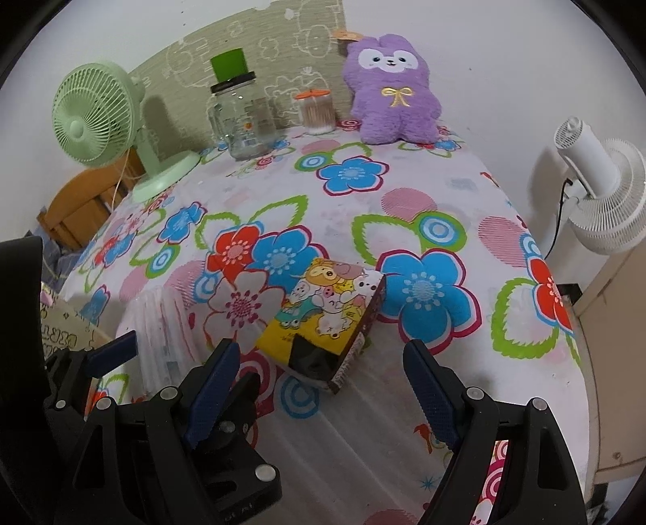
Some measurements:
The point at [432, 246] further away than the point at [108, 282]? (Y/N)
N
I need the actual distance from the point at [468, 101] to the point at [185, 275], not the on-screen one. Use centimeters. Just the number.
56.0
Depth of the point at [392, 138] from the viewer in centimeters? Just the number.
30.3
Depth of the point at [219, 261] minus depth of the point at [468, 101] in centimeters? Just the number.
-12.0
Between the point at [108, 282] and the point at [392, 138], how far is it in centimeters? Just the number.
43.9
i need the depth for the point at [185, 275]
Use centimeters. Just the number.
21.4
